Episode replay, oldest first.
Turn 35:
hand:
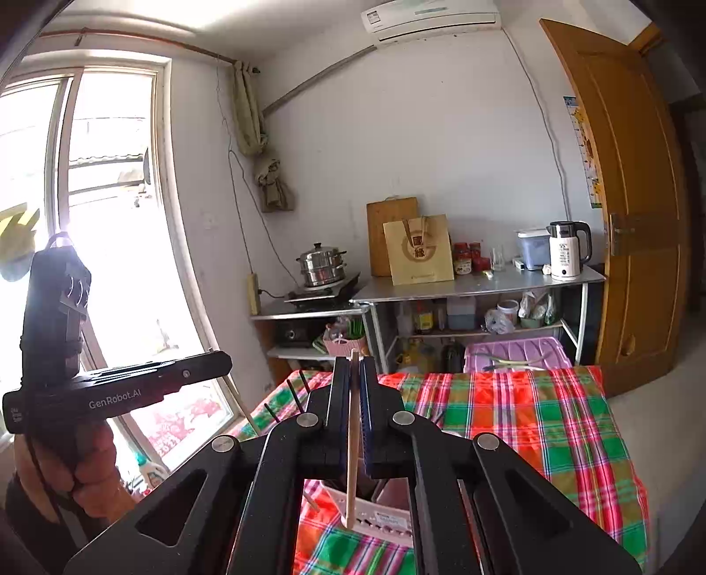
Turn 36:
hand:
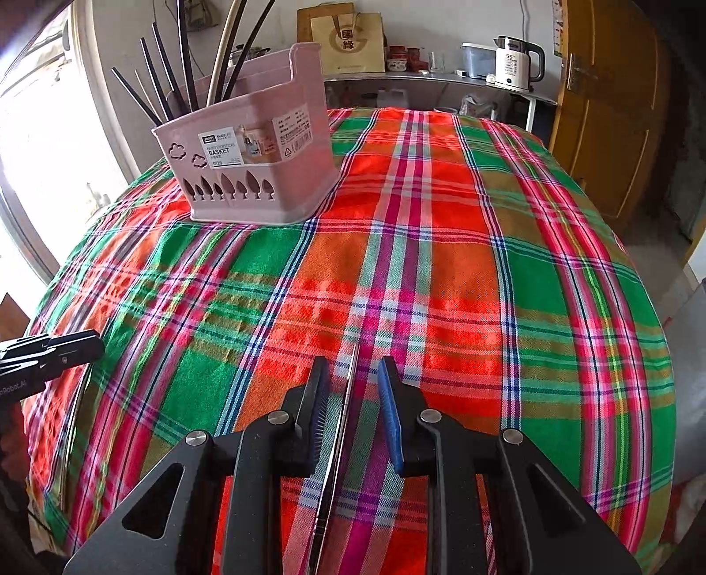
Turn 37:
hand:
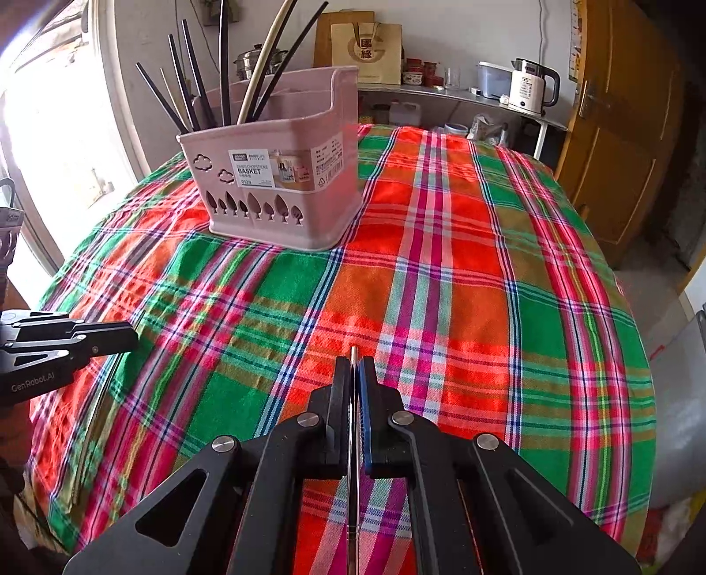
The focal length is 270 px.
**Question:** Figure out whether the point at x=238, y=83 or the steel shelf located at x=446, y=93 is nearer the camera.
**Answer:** The point at x=238, y=83.

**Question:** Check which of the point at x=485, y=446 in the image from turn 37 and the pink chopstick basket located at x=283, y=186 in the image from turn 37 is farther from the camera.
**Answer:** The pink chopstick basket located at x=283, y=186 in the image from turn 37.

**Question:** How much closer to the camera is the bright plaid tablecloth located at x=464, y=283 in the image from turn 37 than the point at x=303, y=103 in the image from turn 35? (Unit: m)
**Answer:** 1.3 metres.

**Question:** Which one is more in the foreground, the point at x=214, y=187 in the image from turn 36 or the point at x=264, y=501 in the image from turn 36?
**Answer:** The point at x=264, y=501 in the image from turn 36.

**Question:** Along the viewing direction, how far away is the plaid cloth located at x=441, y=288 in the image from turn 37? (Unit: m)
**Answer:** Approximately 0.2 metres.

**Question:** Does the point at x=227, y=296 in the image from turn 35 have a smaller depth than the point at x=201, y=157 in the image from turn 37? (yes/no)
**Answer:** No.

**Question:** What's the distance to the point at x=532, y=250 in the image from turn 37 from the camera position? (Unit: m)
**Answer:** Approximately 0.2 metres.

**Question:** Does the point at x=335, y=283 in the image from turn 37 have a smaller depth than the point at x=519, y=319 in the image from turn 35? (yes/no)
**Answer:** Yes.

